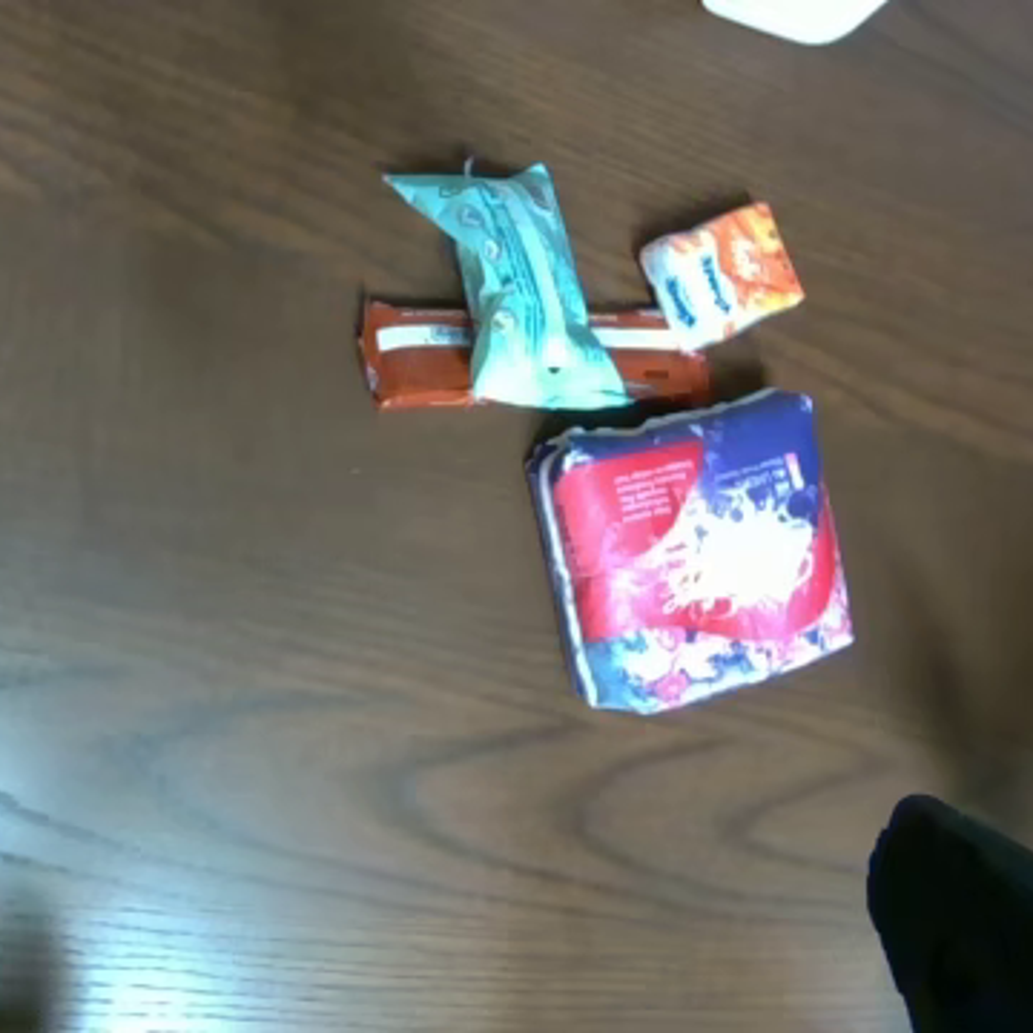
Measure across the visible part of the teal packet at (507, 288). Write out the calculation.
Actual size ≈ 10.6 cm
Endpoints: (466, 173), (550, 408)
Size in pixels = √((550 − 466)² + (408 − 173)²) = 250 px
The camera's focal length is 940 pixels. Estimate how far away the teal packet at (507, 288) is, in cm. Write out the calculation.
Distance = focal length × actual size / size in pixels = 940 × 10.6 / 250 = 39.9 cm
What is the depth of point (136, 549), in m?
0.386
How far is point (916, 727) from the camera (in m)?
0.523
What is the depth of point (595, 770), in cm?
45.7
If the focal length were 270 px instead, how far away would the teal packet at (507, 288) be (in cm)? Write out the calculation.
Distance = focal length × actual size / size in pixels = 270 × 10.6 / 250 = 11.4 cm
